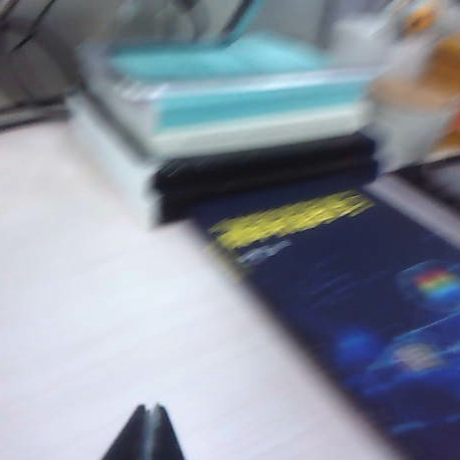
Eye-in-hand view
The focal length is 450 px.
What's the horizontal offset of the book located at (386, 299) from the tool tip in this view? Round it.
Right 14 cm.

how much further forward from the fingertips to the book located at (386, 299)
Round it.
19 cm.

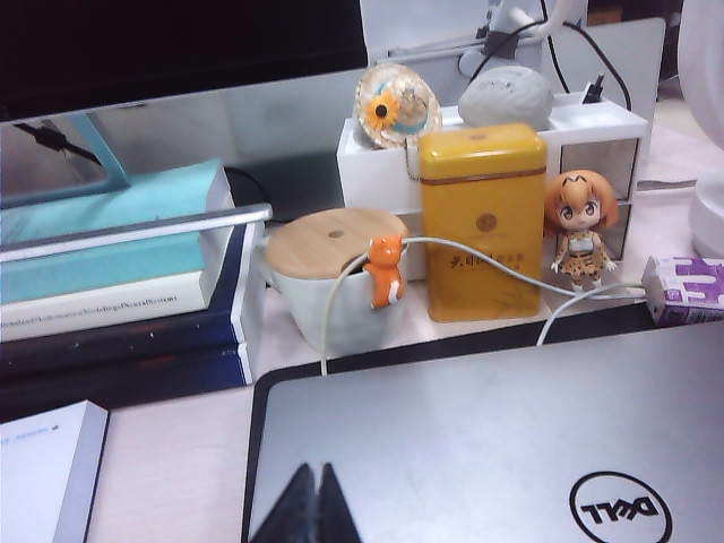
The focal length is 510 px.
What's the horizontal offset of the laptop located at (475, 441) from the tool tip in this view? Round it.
Right 6 cm.

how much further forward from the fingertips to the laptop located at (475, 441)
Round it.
11 cm.

